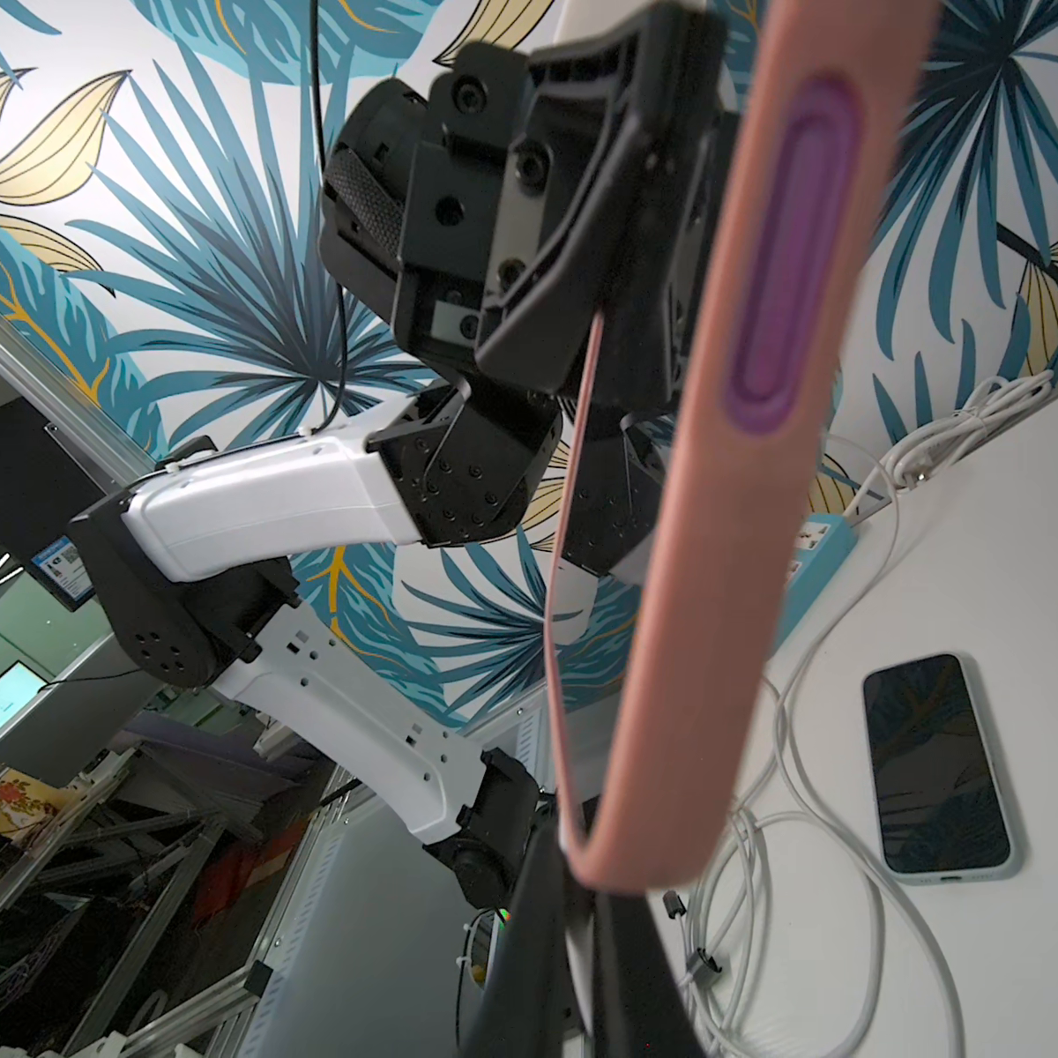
From one end to the other, the phone seen at [945, 831] is roughly 145 millimetres.
The phone seen at [945, 831] is at a depth of 360 millimetres.
